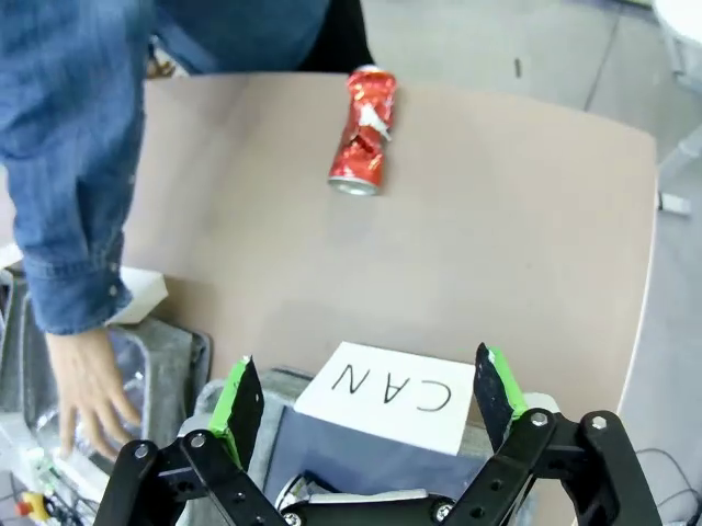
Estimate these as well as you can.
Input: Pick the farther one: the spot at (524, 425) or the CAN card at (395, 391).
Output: The CAN card at (395, 391).
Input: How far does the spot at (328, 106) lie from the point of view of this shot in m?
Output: Approximately 0.435m.
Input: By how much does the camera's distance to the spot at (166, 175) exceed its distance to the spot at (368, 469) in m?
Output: Approximately 0.128m.
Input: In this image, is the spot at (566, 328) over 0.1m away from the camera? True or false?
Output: True.
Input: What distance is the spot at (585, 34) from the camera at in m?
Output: Approximately 1.208m.
